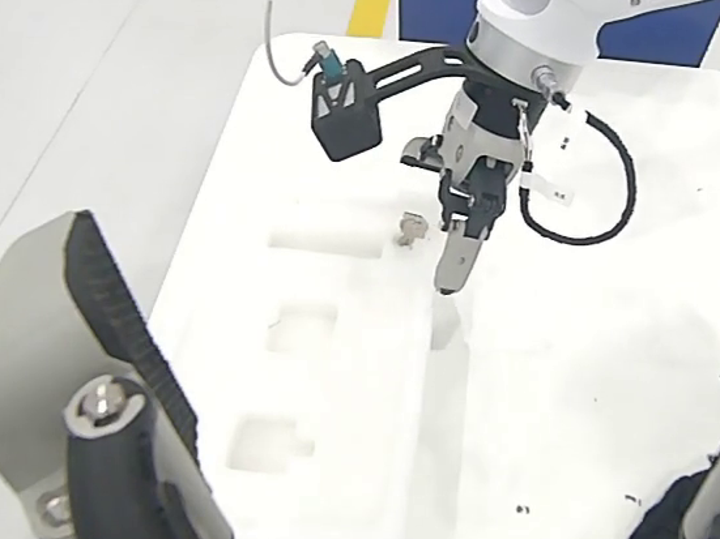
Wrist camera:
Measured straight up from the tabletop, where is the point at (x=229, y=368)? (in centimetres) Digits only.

3.1

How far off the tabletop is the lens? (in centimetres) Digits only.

46.0

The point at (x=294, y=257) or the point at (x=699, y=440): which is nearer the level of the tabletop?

point at (x=699, y=440)

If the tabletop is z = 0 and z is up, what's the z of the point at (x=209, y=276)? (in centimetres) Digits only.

3.4

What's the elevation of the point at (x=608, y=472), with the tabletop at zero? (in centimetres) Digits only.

0.0

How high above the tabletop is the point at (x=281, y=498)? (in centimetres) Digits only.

3.3

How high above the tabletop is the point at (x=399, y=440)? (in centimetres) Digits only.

4.0

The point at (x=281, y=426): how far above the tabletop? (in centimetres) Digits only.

3.1

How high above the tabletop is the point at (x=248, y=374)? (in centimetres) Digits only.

3.1

